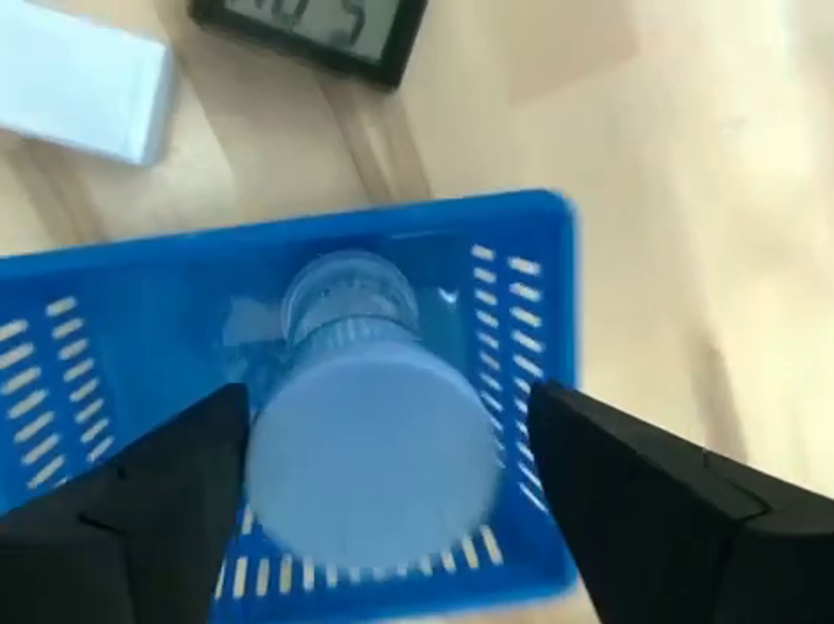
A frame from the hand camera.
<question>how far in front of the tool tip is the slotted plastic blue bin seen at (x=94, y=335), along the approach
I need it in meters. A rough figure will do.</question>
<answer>0.08 m</answer>
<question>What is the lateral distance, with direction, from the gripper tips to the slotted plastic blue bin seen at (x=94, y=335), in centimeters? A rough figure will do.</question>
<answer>left by 9 cm</answer>
